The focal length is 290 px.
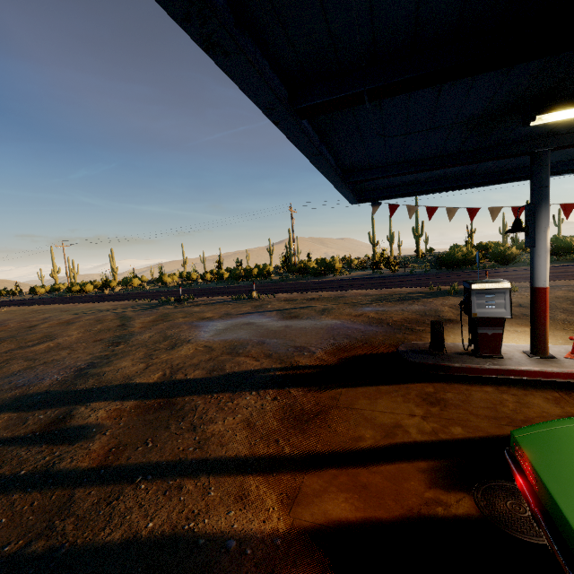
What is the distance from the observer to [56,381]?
23.1 feet

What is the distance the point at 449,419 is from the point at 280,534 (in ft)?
9.46

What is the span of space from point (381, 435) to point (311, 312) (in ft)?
28.4

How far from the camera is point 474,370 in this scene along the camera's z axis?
547cm

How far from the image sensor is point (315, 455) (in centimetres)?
366

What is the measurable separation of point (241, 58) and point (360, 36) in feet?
3.54

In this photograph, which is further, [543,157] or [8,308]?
[8,308]

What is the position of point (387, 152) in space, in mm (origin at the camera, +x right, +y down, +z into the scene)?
(1877, -2495, 5340)

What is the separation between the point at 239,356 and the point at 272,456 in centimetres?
414

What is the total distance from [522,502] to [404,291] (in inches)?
522

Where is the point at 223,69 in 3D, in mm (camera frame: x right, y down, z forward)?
(-494, -1701, 2244)

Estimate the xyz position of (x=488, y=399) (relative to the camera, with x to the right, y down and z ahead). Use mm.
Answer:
(3234, 1808, 4609)

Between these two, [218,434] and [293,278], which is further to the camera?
[293,278]

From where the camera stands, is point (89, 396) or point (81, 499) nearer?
point (81, 499)

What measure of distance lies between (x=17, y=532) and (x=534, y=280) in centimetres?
836

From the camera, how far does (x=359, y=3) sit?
6.86 feet

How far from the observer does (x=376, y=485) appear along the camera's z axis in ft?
10.1

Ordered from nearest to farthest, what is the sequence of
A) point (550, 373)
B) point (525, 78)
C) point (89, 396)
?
point (525, 78), point (550, 373), point (89, 396)

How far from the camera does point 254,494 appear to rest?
311 cm

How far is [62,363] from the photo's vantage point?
28.2 ft

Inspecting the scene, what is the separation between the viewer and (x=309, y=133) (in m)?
3.71

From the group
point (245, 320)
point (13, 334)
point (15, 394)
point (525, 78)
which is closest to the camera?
point (525, 78)

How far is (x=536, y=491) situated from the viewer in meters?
2.08
